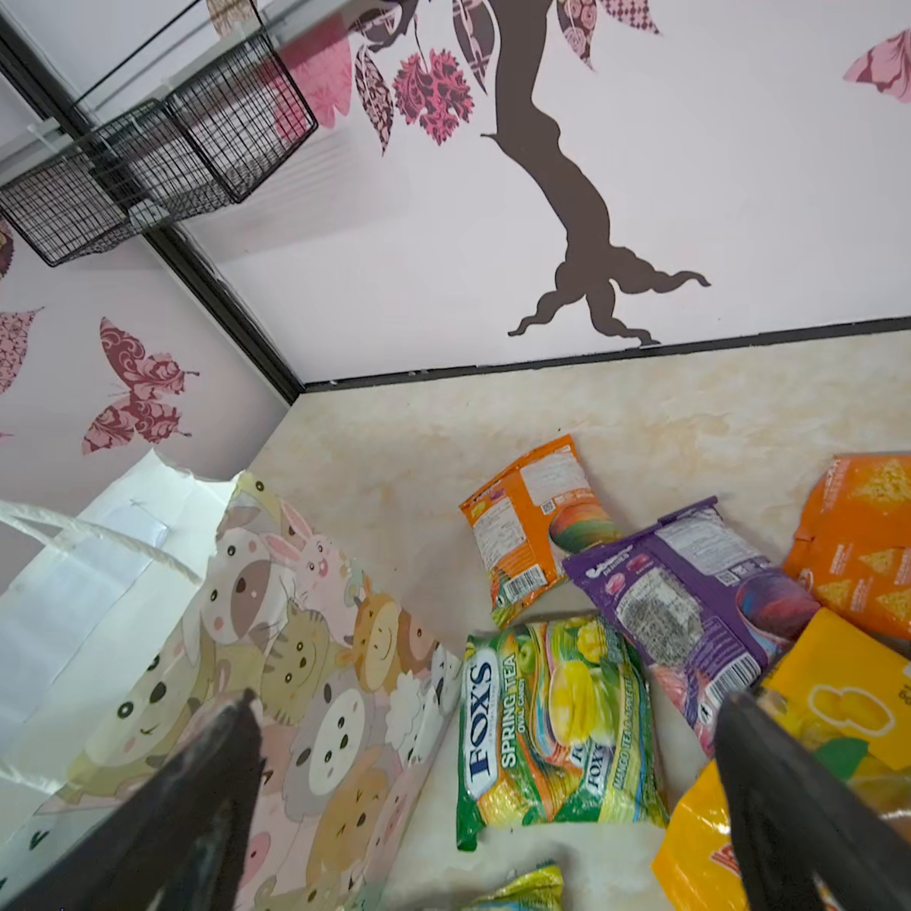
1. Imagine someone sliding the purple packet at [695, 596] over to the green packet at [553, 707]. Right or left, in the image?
left
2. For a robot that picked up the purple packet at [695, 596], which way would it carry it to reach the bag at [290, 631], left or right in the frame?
left
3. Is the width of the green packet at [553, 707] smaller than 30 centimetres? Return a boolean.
true
